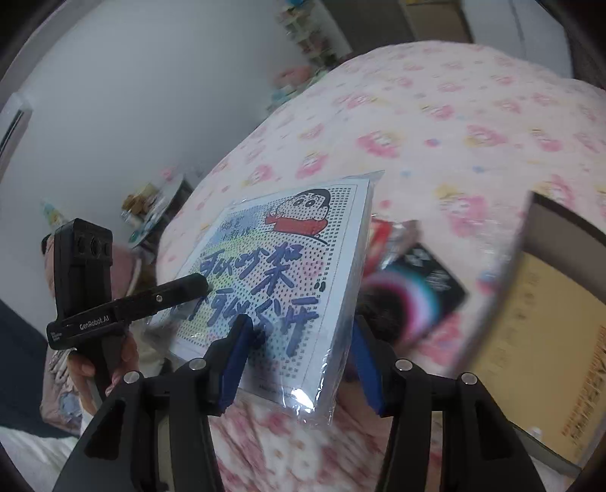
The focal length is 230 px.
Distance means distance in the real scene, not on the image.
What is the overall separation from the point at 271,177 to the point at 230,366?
0.48 meters

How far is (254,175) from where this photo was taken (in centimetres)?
55.5

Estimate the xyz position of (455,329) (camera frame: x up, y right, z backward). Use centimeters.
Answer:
(-8.0, 17.5, -20.8)

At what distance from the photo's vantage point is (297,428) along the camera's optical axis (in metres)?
0.24

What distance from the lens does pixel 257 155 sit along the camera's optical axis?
611 millimetres

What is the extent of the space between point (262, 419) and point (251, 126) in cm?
217.4

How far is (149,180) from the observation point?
1644 millimetres

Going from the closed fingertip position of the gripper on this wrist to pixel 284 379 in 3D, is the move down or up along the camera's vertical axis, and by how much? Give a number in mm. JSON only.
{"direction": "down", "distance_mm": 20}

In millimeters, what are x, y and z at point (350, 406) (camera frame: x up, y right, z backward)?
(-169, 59, -220)

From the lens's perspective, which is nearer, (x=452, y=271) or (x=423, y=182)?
(x=452, y=271)

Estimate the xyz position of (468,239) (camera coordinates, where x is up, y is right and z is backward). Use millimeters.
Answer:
(24, 222, -246)

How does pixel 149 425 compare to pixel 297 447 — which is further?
pixel 297 447

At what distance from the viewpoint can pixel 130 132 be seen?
1346 millimetres

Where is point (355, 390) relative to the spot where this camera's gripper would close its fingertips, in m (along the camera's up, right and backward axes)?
(-0.114, 0.063, -0.099)

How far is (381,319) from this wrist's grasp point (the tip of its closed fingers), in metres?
0.16

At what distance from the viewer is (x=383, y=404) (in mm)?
60

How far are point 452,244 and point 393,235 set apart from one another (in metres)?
0.08

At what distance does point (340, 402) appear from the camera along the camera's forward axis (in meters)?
0.23

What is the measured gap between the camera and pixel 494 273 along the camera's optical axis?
20.7 centimetres

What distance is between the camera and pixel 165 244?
0.64 metres

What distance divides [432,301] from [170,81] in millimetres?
2221

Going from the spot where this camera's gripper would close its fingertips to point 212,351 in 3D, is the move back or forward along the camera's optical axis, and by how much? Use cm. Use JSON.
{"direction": "back", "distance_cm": 5.0}

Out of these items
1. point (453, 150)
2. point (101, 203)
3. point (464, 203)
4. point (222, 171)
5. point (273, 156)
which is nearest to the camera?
point (464, 203)

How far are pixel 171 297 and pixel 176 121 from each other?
2052 mm

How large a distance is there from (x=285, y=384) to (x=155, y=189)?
2.09m

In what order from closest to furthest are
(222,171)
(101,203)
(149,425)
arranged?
(149,425) → (222,171) → (101,203)

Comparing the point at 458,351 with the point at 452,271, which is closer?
the point at 458,351
